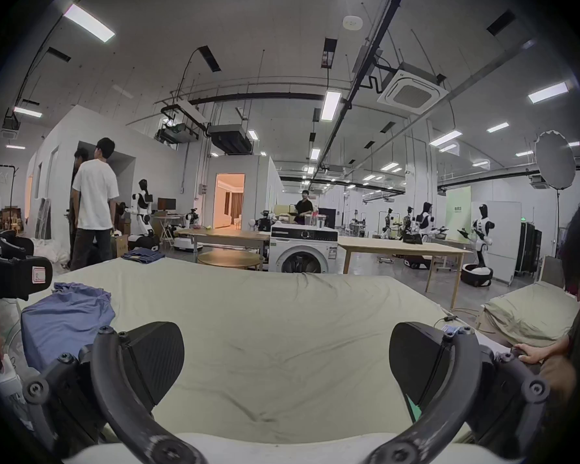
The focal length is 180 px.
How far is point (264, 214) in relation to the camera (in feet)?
9.996

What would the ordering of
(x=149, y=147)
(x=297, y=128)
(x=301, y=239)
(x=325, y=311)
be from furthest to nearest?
(x=297, y=128) > (x=149, y=147) > (x=301, y=239) > (x=325, y=311)

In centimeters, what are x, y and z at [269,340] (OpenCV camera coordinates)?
(-6.0, 32.0, 48.2)

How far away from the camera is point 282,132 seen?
7.664 meters

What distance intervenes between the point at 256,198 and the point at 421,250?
571.2 centimetres

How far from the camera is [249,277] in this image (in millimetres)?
1044

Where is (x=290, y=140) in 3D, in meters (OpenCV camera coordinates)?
(0.045, -4.184, 7.838)

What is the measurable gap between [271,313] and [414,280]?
10.456 ft

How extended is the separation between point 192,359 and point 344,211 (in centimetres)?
786.1

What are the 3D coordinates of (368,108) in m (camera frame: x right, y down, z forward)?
(2.888, -4.520, 5.379)

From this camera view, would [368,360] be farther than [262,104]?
No

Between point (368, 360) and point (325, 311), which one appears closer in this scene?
point (368, 360)

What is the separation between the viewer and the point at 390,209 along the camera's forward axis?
6.134m

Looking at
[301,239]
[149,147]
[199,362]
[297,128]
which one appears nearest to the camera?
[199,362]

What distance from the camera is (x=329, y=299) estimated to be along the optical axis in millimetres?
797

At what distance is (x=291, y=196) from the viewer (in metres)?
8.048

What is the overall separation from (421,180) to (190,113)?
7488 millimetres

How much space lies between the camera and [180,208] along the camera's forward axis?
563.2 cm

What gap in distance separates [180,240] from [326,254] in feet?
11.322

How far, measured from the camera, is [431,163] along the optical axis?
5.261 meters

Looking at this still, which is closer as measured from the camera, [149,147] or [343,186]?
[149,147]

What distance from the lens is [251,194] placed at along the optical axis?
6.451 meters

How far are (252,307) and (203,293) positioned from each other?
0.244m
